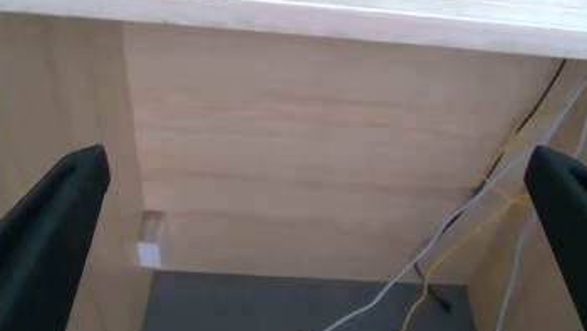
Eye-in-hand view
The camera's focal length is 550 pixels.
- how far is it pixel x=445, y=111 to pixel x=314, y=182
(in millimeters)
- It comes to 272 mm.
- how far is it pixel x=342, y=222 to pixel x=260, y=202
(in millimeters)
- It comes to 177 mm.
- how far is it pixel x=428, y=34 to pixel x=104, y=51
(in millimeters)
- It comes to 553 mm.
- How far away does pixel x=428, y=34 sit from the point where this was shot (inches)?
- It's about 12.2 in away.
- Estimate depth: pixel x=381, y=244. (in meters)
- Estimated at 1.190 m.
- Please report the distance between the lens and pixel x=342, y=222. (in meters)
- 1.139 m.
